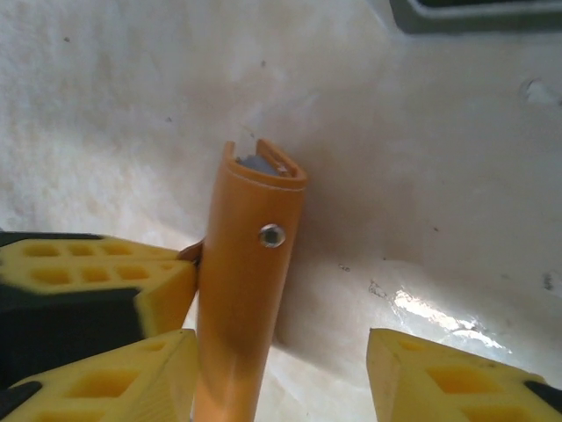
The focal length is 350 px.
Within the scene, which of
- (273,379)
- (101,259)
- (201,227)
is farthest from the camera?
(201,227)

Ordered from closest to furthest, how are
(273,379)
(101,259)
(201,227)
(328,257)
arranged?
(101,259), (328,257), (273,379), (201,227)

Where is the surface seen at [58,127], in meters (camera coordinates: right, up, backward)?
(-0.205, 0.081, -0.315)

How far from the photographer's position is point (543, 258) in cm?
9.8

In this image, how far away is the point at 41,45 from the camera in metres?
0.321

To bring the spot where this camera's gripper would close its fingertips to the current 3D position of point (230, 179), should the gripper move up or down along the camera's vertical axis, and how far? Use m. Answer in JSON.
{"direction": "up", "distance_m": 0.046}

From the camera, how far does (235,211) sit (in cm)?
11.0

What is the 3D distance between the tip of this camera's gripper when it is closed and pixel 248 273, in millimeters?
28

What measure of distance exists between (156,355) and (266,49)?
13.3 cm

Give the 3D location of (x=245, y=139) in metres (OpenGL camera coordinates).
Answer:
(-0.017, 0.037, -0.168)

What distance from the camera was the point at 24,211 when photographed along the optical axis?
409 mm

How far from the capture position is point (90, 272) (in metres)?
0.110

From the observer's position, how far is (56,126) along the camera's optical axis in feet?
1.041

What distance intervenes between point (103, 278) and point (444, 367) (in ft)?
0.329

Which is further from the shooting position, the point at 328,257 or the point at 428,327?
the point at 328,257

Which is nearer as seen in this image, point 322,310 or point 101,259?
point 101,259

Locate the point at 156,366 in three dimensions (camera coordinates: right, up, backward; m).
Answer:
(-0.025, -0.031, -0.070)

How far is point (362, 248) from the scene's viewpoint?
0.441 feet

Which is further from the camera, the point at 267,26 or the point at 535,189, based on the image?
the point at 267,26

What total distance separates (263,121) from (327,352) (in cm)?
10.7

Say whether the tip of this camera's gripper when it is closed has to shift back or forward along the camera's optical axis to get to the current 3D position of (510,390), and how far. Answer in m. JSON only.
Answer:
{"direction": "back", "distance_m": 0.033}

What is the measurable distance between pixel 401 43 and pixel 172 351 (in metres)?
0.118

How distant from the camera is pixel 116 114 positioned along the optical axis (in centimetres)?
24.5

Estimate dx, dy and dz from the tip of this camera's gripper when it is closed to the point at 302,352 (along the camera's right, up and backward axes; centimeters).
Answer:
(0.9, -2.8, -6.5)

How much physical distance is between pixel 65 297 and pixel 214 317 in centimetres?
4.7

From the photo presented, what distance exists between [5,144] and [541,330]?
0.549 metres

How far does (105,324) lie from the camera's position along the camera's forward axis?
0.096 m
